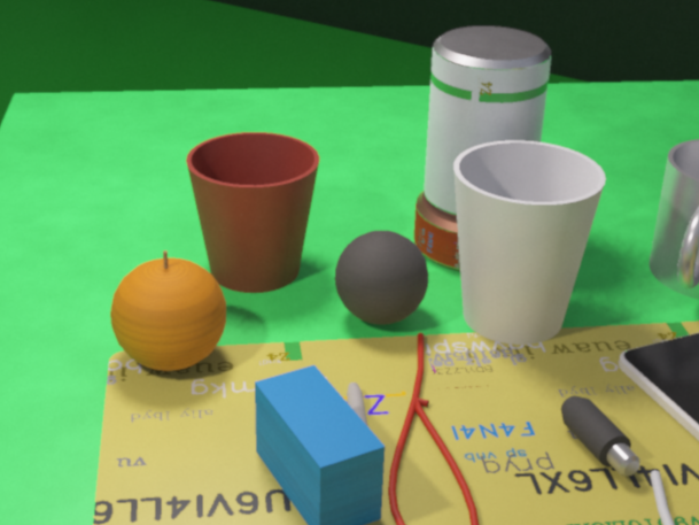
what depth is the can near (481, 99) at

About 681 millimeters

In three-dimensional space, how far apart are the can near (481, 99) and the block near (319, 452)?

About 271 millimeters

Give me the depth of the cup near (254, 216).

About 671 millimeters

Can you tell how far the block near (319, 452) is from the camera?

About 507 millimeters

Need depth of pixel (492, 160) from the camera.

About 677 millimeters

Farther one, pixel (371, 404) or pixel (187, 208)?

Pixel (187, 208)

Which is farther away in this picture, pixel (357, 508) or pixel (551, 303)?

Pixel (551, 303)

